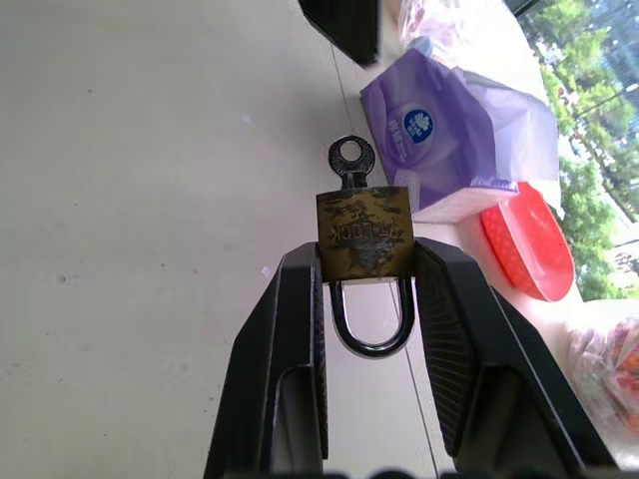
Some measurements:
Tell me the distance from the camera to the brass padlock at [364, 235]. Report lengths in millimeters.
97
The key at [349, 161] nearer to the lens than the point at [178, 261]? Write 1 for yes and 0 for no.
1
What's the distance from my viewpoint to the point at [288, 303]? Report lengths in millimeters.
71
Now find how far the key at [349, 161] is from the brass padlock at [364, 235]. Report lengths in millimeters.
25
I need to know which of the point at [272, 362] and the point at [556, 280] is farther from the camera.
point at [556, 280]
I need the actual distance from the point at [288, 303] to the point at [556, 280], not the on-screen one. Report lengths in millimeters.
441
How far from the point at [544, 287] is the point at [129, 330]? Report lengths in millimeters.
408
